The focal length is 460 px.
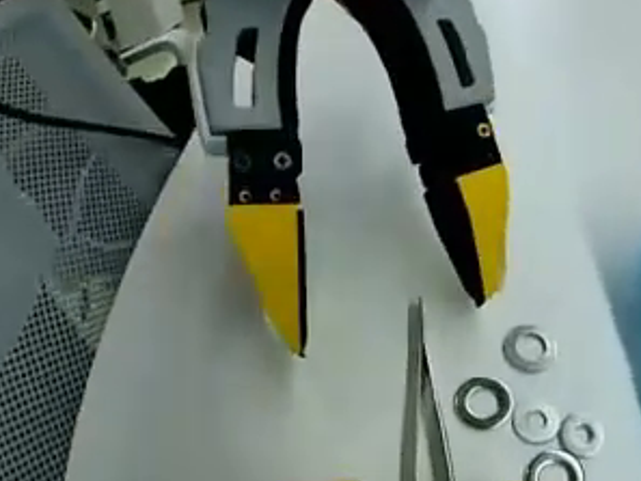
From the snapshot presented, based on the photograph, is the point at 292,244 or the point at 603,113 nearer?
the point at 292,244

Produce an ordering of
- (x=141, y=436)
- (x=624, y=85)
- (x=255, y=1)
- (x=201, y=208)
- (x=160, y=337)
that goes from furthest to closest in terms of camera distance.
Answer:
(x=624, y=85) > (x=201, y=208) > (x=160, y=337) > (x=141, y=436) > (x=255, y=1)

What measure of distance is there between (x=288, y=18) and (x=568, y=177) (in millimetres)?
158

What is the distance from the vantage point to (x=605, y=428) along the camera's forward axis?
11.9 centimetres

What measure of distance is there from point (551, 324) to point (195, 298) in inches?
5.80

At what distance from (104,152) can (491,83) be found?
0.224 m

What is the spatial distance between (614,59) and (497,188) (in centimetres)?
26.7

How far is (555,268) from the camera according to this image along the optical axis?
0.551 ft

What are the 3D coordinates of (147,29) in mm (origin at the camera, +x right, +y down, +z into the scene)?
(-1379, -1574, 3020)

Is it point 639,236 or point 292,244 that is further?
point 639,236

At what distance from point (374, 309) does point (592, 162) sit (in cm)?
14.6

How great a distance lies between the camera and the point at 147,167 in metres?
0.281

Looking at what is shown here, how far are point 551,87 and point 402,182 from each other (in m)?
0.145

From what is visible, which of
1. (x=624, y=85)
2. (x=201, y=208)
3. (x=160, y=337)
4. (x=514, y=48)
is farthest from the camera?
(x=514, y=48)

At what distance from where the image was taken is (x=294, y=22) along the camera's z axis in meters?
0.138

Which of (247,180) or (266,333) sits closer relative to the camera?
(247,180)

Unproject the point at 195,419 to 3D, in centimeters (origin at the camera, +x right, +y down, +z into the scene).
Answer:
(-4.9, 6.3, 15.5)

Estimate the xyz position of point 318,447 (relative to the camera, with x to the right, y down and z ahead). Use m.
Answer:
(-0.003, 0.067, 0.139)

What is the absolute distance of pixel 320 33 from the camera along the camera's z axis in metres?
0.393

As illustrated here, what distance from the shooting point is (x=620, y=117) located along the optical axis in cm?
23.7

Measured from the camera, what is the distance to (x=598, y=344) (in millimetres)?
141

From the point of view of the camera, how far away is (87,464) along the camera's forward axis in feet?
0.488

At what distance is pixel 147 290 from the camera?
0.671 feet
